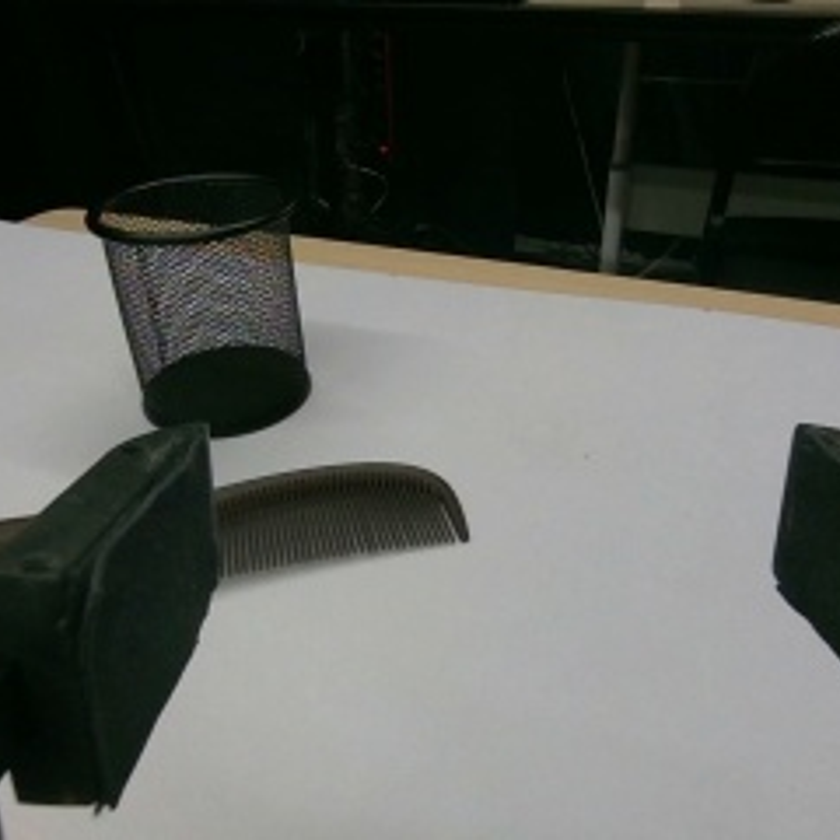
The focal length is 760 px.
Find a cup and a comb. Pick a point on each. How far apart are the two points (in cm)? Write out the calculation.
Cup: at (180, 260), depth ≈ 30.5 cm
Comb: at (334, 512), depth ≈ 30.2 cm
Offset in the image plane ≈ 11.8 cm
Depth offset = 30.5 − 30.2 = 0.3 cm
Straight-line distance = √(offset in the image plane² + depth offset²) = √(11.8² + 0.3²) = 11.8 cm
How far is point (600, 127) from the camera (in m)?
1.804
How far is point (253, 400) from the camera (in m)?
0.351
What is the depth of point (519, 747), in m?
0.217
